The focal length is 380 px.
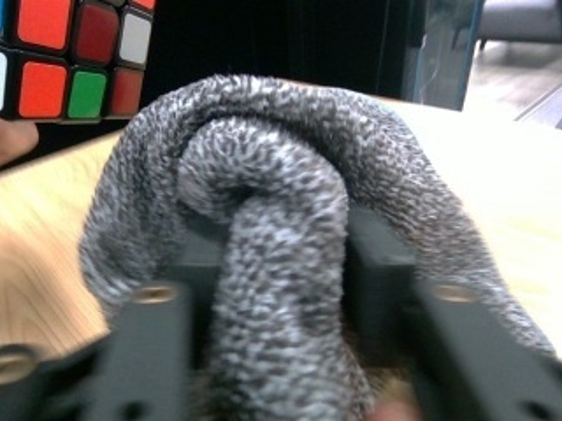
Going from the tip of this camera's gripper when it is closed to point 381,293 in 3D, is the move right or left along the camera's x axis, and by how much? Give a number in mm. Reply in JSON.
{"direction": "right", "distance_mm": 20}

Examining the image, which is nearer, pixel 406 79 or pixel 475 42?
pixel 406 79

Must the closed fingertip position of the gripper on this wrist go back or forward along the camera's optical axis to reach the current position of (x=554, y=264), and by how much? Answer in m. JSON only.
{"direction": "forward", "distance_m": 0.129}

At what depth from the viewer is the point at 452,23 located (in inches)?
61.76

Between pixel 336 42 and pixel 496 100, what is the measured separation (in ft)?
4.579

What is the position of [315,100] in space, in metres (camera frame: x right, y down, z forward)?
(0.008, -0.026, 0.093)

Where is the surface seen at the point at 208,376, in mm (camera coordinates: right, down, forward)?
(-15, 33, 75)

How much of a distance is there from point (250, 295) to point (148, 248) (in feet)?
0.152

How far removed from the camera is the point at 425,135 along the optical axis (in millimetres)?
410

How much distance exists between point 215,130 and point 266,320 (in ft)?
0.147

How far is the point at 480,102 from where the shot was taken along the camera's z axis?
228.4cm

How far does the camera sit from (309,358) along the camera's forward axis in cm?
7.4

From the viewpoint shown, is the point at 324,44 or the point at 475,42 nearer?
the point at 324,44

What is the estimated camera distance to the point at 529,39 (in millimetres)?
2617

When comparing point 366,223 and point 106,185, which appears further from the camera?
point 106,185

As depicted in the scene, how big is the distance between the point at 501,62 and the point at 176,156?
348.0cm

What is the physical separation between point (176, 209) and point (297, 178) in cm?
3.5

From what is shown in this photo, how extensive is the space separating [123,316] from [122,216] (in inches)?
2.04

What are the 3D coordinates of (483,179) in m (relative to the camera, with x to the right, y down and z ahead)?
(0.167, -0.026, 0.330)

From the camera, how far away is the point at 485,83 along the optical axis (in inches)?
101.01

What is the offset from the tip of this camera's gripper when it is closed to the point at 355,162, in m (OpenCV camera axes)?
(0.019, -0.021, -0.016)

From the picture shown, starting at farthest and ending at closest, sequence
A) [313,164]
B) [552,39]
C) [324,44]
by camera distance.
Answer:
[552,39] > [324,44] > [313,164]

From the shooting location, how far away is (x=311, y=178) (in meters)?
0.083

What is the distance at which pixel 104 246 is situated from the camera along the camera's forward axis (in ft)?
0.378

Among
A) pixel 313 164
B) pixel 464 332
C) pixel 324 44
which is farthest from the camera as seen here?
pixel 324 44

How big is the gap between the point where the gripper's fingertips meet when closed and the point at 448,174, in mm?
271

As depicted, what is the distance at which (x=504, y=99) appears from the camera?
229.1 cm
